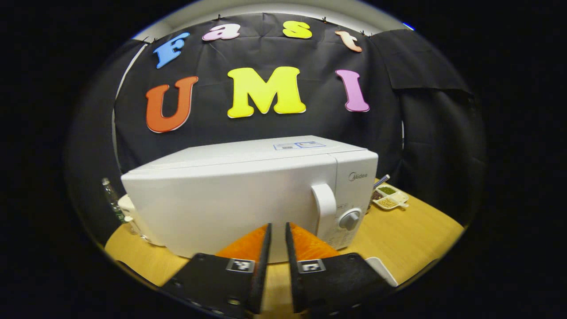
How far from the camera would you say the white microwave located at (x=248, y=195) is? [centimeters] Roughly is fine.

It's roughly 15 cm from the lens.

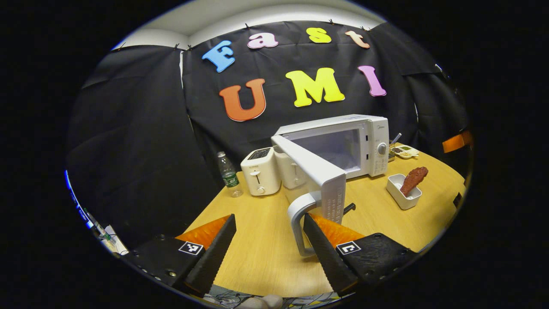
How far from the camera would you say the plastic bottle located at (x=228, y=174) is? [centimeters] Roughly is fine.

It's roughly 51 cm from the lens.

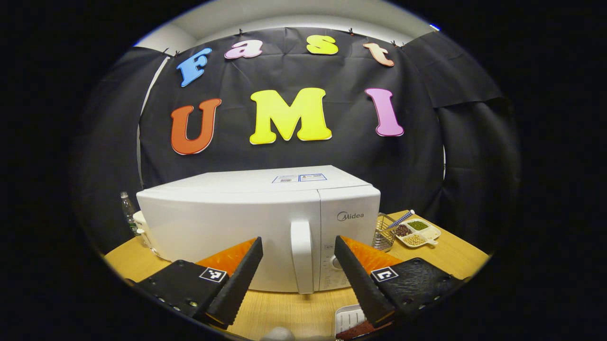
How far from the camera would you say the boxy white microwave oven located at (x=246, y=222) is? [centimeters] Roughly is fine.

It's roughly 16 cm from the lens.

